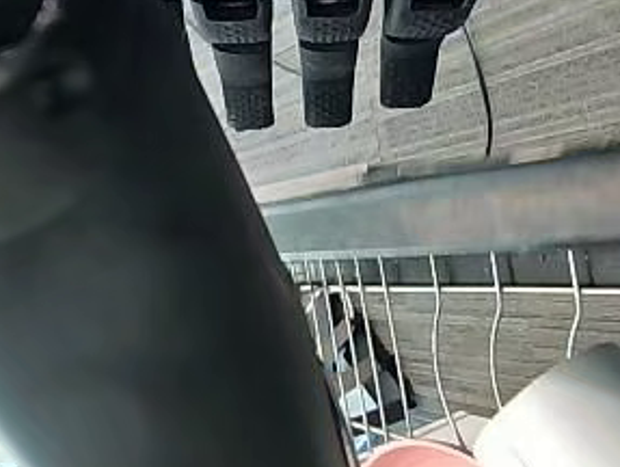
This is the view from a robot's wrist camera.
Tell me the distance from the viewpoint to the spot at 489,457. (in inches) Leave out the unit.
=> 9.4
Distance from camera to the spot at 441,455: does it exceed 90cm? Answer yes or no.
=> no
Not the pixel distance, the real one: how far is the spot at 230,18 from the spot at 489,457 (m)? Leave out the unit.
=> 0.185
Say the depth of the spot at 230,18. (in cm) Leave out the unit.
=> 12.1
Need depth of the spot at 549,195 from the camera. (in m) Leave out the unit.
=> 0.134
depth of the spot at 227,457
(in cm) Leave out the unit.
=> 6.2
